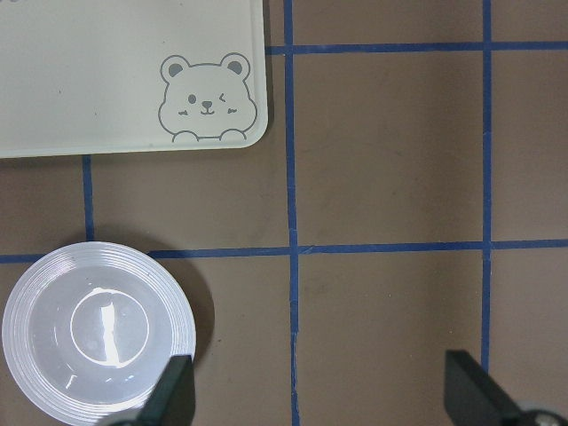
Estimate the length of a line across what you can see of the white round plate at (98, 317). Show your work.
Actual span ≈ 22.1 cm
Opposite edges: (26, 394), (159, 265)
Span in the image = √((159 - 26)² + (394 - 265)²) = 185 px
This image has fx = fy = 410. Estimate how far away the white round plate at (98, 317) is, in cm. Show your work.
Depth = focal length × actual span / span in the image = 410 × 22.1 / 185 = 49.0 cm
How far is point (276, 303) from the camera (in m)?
0.511
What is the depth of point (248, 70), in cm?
48.7
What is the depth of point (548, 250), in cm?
51.0
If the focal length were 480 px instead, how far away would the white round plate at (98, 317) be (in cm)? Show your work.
Depth = focal length × actual span / span in the image = 480 × 22.1 / 185 = 57.3 cm
